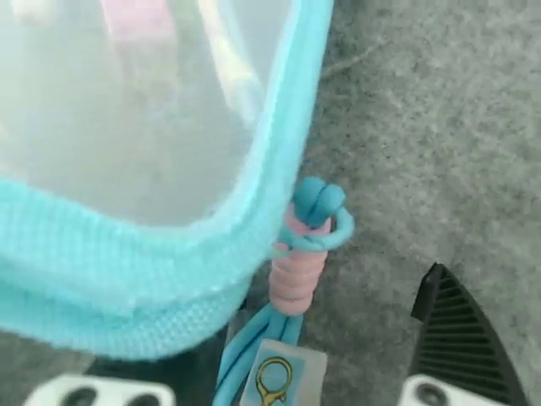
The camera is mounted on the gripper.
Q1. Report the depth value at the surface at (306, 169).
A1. 145 millimeters, roughly.

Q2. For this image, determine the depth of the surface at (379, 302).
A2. 134 millimeters from the camera.

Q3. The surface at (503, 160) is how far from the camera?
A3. Looks like 148 millimeters.

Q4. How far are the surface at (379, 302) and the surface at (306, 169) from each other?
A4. Somewhere around 55 millimeters.

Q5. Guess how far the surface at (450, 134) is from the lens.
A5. It's about 151 millimeters away.

